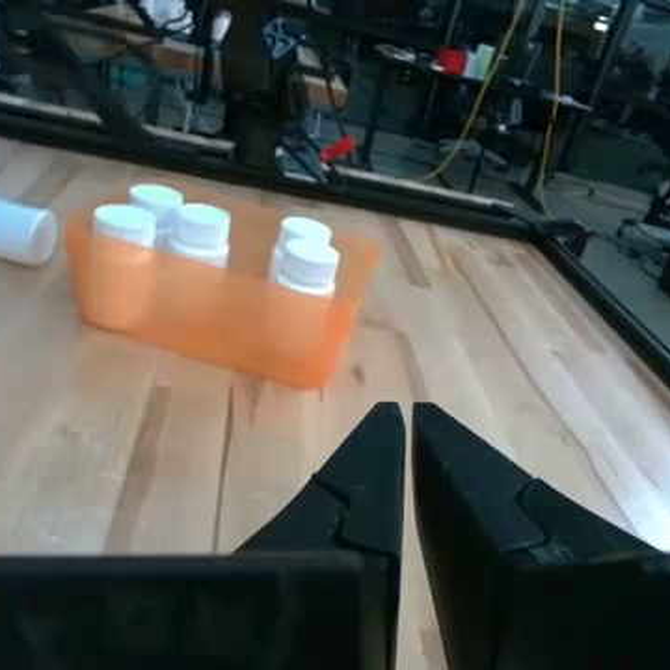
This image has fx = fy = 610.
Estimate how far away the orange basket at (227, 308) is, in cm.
36.0
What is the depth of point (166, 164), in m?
0.68
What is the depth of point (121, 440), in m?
0.30
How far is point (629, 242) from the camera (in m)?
3.87
